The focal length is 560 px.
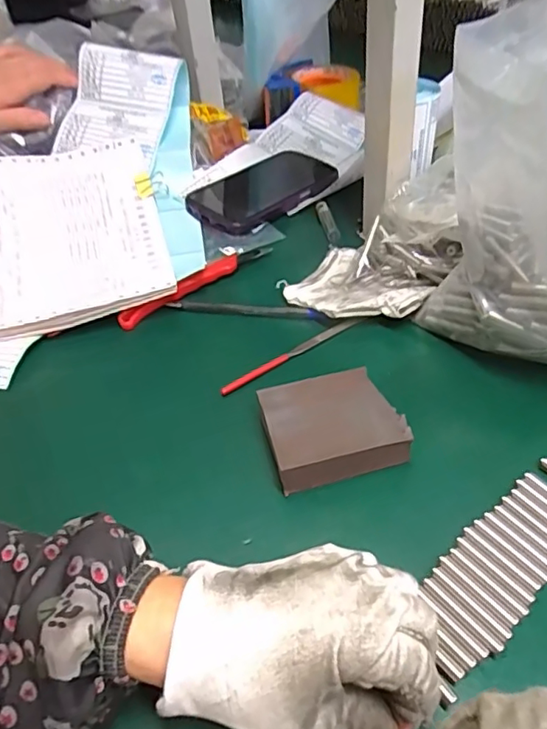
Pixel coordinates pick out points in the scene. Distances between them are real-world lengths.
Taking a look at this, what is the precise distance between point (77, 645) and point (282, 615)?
75mm

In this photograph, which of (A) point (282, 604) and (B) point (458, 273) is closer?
(A) point (282, 604)

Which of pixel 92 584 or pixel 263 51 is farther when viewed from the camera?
pixel 263 51

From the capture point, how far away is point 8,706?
0.213m

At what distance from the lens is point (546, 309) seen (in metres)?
0.343

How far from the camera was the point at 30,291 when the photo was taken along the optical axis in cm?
50.2

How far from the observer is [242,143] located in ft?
2.235

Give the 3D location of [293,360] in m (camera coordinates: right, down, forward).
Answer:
(0.017, -0.003, 0.426)

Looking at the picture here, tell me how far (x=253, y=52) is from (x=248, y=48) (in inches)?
0.67

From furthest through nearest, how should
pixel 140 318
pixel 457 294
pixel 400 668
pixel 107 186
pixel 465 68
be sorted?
1. pixel 107 186
2. pixel 140 318
3. pixel 457 294
4. pixel 465 68
5. pixel 400 668

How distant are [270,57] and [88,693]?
708mm

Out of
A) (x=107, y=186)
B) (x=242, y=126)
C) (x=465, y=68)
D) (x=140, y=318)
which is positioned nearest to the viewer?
(x=465, y=68)

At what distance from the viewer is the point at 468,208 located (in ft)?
1.204

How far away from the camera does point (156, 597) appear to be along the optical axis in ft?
0.748

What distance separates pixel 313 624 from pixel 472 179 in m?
0.279

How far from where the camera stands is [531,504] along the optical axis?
30.6 cm

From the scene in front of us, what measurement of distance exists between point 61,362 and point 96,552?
0.252 m

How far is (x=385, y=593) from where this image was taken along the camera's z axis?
22.5 cm

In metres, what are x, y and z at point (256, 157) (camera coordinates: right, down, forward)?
(-0.015, -0.234, 0.663)

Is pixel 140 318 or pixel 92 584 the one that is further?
pixel 140 318

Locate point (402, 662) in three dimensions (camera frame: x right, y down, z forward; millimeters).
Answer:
(50, 116, 207)

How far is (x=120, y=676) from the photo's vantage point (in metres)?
0.217

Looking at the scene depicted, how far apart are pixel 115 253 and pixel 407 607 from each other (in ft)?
1.402
